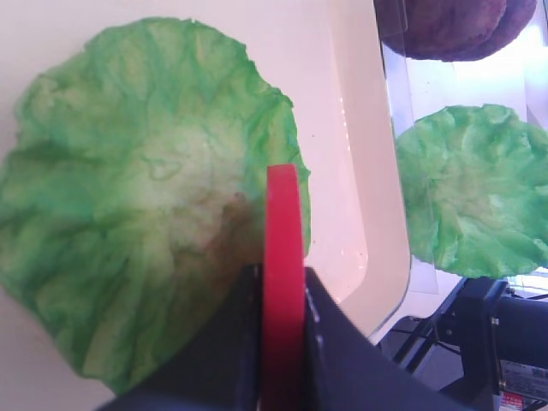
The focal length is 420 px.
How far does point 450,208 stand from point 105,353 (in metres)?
0.23

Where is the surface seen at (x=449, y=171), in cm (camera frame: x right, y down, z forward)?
(11.3, -1.0, 27.3)

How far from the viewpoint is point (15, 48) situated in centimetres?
12.0

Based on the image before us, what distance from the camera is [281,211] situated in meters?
0.10

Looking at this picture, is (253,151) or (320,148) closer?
(253,151)

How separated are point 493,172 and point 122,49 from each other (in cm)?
22.7

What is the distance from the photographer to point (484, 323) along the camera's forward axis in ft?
1.36

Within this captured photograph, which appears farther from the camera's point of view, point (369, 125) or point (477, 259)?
point (477, 259)

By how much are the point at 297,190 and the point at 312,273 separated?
0.077ft

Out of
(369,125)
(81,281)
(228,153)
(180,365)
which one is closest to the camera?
(180,365)

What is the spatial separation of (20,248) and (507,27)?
24.0cm

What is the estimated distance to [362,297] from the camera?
0.24 meters

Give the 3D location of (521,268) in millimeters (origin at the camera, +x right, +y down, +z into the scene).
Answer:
(156, 52, 268)

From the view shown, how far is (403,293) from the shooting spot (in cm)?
24.7

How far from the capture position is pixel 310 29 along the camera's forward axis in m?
0.22

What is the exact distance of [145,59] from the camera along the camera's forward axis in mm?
126

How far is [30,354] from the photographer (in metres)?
0.12

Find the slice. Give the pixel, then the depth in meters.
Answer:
(445, 30), 0.220 meters
